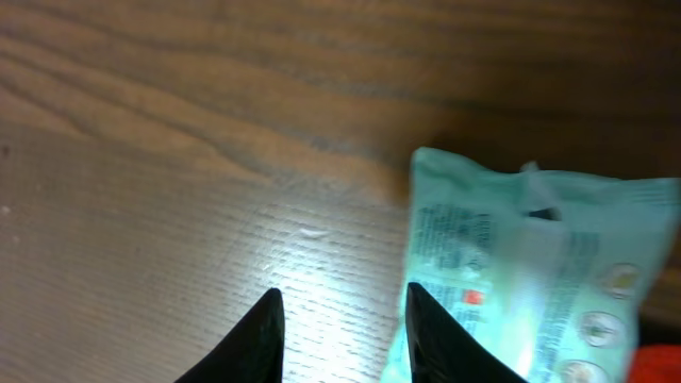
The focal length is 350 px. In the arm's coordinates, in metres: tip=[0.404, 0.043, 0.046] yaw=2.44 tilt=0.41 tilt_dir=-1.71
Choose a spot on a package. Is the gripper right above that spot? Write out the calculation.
Package: pixel (540, 244)
Going straight down, the gripper lands at: (366, 259)
Error right in the image ≈ 0.063 m
Error up in the image ≈ 0.014 m
Image right, in the arm's axes = (cos(yaw), sin(yaw)) = (cos(2.44), sin(2.44)) = (-0.764, 0.645)
Image up, in the arm's axes = (-sin(yaw), cos(yaw)) = (-0.645, -0.764)
Move = error right × image right + error up × image up = 0.063 × (-0.764, 0.645) + 0.014 × (-0.645, -0.764) = (-0.057, 0.030) m
Target = tip + move = (0.404, 0.043) + (-0.057, 0.030) = (0.347, 0.073) m
Length of the move = √((-0.057)² + 0.030²) = 0.064 m
Lined up (within 0.02 m)? 0.064 ≥ 0.02, so no
